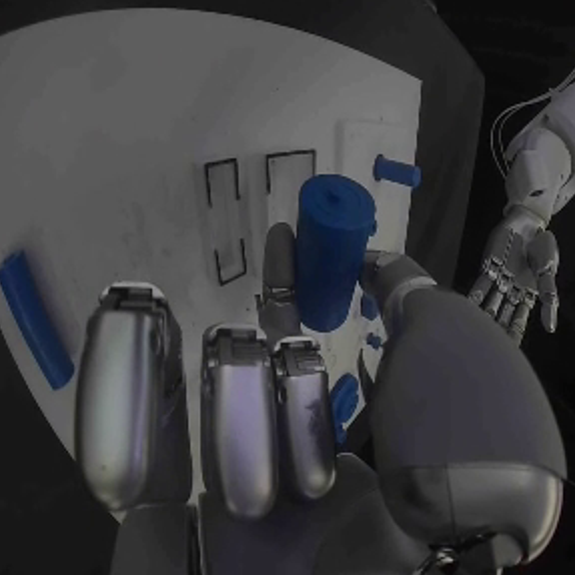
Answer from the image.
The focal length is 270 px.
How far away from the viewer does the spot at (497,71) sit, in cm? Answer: 76.6 cm
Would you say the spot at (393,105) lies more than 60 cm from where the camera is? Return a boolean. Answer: false
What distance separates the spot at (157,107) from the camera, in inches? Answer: 4.5 in
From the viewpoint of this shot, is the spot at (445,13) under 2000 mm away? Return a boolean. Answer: true
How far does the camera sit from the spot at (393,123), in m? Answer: 0.243 m
